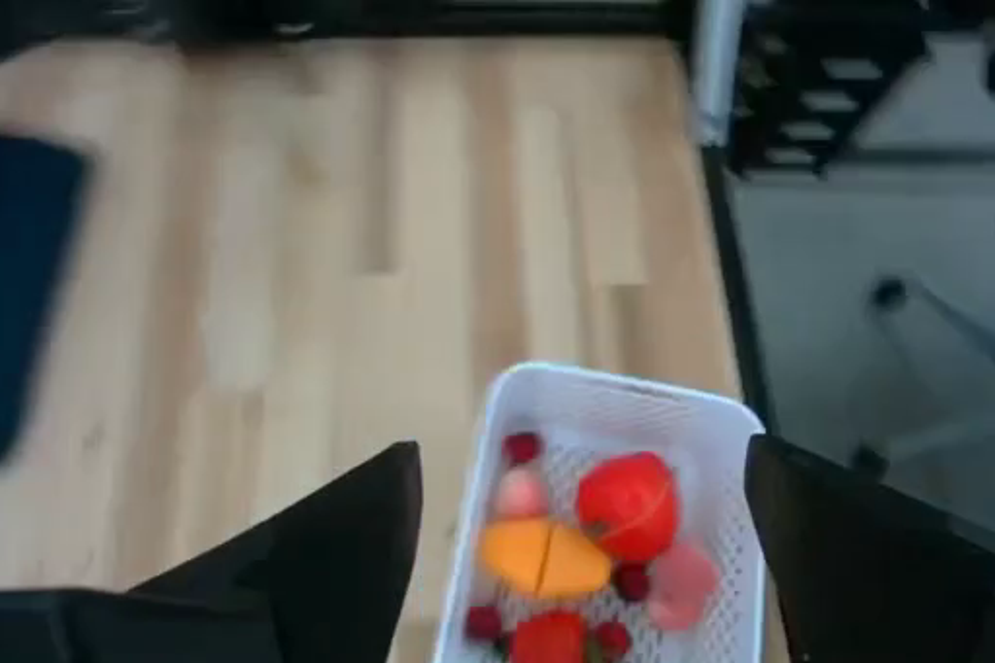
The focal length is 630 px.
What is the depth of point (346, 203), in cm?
45.3
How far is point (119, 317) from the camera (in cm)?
41.6
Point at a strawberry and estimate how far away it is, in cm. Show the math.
Location: (550, 642)
Opposite edges: (510, 651), (583, 651)
Apparent span = 583 - 510 = 73 px
Actual span ≈ 4.1 cm
Distance from the camera = focal length * actual span / apparent span = 630 * 4.1 / 73 = 35.4 cm
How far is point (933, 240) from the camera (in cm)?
119.6
